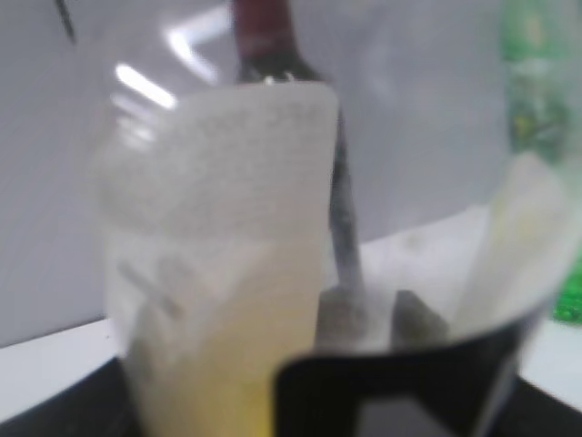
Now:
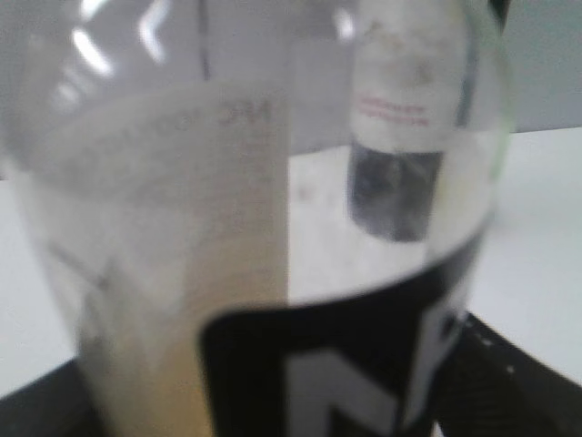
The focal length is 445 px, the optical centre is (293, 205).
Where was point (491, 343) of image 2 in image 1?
on the gripper
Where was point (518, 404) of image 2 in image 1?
on the gripper
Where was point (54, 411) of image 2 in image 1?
on the gripper
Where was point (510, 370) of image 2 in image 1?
on the gripper
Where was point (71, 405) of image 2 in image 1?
on the gripper
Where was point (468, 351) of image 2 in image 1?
on the gripper
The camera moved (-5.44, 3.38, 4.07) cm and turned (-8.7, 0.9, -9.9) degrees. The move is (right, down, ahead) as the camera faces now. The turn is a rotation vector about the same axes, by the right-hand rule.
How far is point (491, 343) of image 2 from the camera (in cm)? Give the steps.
Match in image 1: it moves with the camera, so can't triangulate
Depth by eye ≈ 9.3 cm
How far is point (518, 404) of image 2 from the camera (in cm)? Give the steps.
Match in image 1: it moves with the camera, so can't triangulate
Depth by eye ≈ 7.1 cm
